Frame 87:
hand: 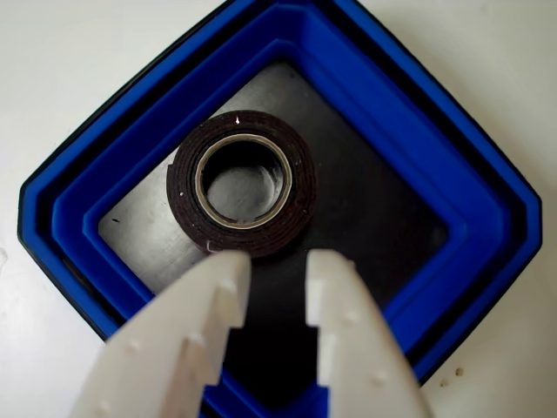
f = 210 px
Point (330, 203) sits 16 cm from the camera.
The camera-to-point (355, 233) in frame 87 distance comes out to 16 cm.
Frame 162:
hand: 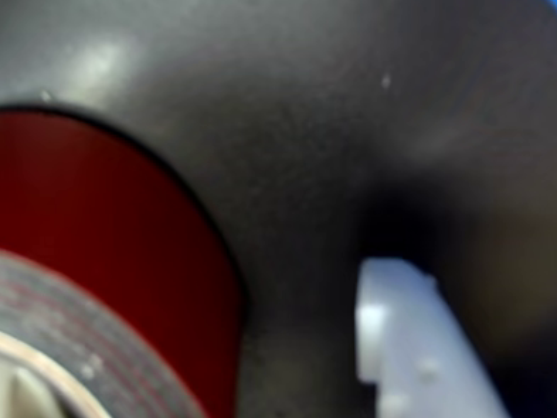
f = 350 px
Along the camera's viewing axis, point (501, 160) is 10 cm out.
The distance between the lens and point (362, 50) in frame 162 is 9 cm.
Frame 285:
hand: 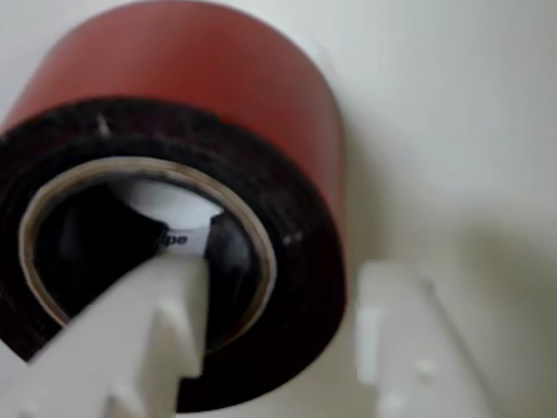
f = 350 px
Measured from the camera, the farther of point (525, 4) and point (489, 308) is point (489, 308).
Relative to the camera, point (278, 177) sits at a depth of 9 cm.
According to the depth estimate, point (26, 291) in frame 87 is 15 cm from the camera.
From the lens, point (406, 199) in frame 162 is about 11 cm away.
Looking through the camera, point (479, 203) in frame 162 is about 10 cm away.
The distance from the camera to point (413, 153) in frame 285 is 13 cm.
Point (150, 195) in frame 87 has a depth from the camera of 16 cm.
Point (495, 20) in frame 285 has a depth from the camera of 11 cm.
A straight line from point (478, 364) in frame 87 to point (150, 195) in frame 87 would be 28 cm long.
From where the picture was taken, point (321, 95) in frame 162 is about 10 cm away.
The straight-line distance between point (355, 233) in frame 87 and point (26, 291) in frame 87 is 25 cm.
